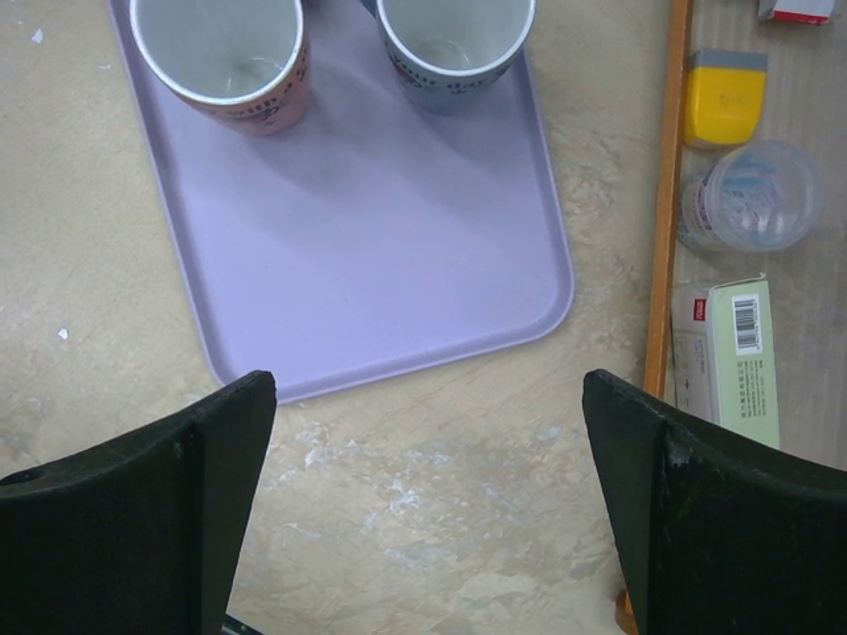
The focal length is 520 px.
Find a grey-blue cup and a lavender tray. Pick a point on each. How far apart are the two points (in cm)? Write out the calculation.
Grey-blue cup: at (447, 46), depth ≈ 30.4 cm
Lavender tray: at (377, 241), depth ≈ 31.1 cm
Offset in the image plane ≈ 12.1 cm
Depth offset = 31.1 − 30.4 = 0.7 cm
Distance = √(offset in the image plane² + depth offset²) = √(12.1² + 0.7²) = 12.1 cm
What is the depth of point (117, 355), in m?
0.302
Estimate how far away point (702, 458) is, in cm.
8.4
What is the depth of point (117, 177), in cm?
29.4
